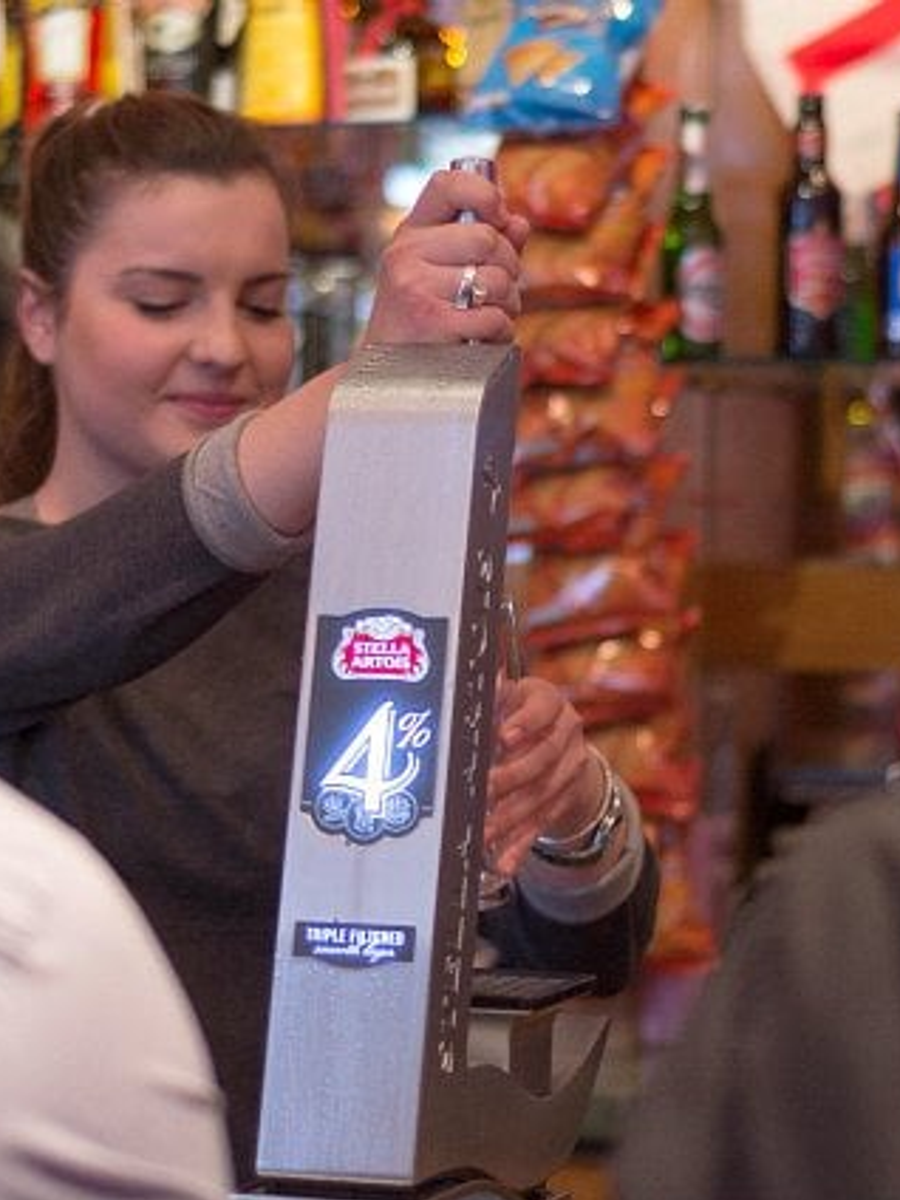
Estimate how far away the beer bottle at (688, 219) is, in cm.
371.7
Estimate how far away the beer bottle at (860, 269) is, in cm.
377.3
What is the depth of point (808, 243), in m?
3.730
